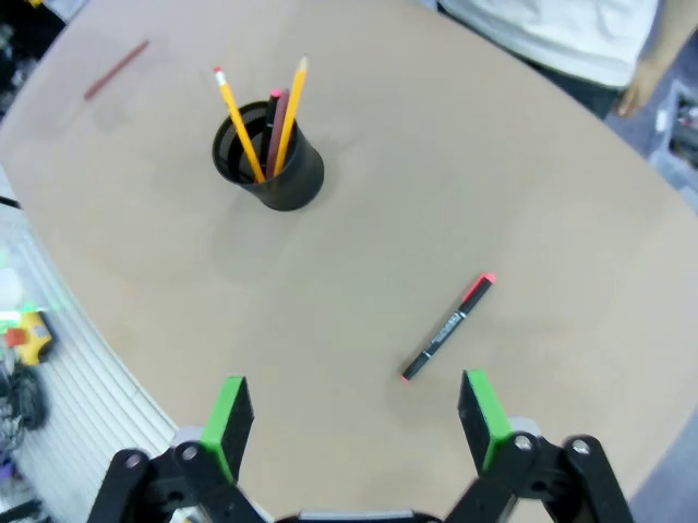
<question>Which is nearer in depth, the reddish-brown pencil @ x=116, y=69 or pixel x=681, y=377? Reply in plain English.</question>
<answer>From the camera's viewpoint, the closer of the reddish-brown pencil @ x=116, y=69 and pixel x=681, y=377 is pixel x=681, y=377.</answer>
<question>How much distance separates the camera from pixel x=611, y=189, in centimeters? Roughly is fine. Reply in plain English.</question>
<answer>The distance between the lens and pixel x=611, y=189 is 37 cm.</answer>
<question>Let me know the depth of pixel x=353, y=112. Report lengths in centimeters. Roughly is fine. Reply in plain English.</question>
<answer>From the lens, pixel x=353, y=112 is about 42 cm away.</answer>
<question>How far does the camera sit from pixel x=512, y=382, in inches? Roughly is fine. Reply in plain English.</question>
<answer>From the lens, pixel x=512, y=382 is about 15 in away.</answer>
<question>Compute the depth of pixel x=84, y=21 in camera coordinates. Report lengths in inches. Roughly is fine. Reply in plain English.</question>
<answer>From the lens, pixel x=84, y=21 is about 21 in away.</answer>
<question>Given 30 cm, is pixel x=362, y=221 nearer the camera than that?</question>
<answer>no</answer>
